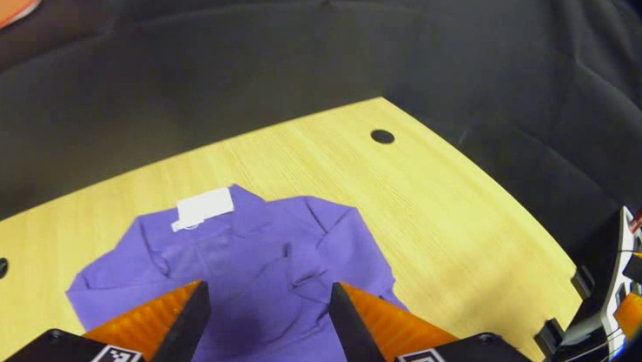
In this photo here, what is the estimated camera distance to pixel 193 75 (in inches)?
14.18

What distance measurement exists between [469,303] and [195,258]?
16.49 inches

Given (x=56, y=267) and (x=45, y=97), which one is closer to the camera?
(x=45, y=97)

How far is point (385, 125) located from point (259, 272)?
1.584 ft

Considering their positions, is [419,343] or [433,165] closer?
[419,343]

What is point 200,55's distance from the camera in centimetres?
33.6

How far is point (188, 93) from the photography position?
0.386 meters

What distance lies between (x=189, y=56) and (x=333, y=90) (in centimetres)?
35.0

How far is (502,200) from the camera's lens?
1.623ft

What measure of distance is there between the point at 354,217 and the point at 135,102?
394 millimetres

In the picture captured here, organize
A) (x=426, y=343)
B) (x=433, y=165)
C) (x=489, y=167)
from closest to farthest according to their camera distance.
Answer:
(x=426, y=343), (x=433, y=165), (x=489, y=167)

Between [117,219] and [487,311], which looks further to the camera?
[117,219]

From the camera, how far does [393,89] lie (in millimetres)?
719

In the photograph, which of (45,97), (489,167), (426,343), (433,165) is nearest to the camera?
(426,343)

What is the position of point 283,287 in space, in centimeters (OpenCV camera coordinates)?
(-4.4, 15.6, 33.1)

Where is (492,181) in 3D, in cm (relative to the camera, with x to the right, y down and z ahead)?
(38.4, 0.2, 53.5)

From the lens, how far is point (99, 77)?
10.19 inches

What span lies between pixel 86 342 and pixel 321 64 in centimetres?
55.6

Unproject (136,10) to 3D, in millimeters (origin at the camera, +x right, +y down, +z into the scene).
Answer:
(-206, -234, 216)

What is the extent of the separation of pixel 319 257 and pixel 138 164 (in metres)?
0.389

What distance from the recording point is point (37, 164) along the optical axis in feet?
0.930

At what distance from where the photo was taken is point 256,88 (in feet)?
1.532

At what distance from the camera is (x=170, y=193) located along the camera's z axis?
1.461 feet
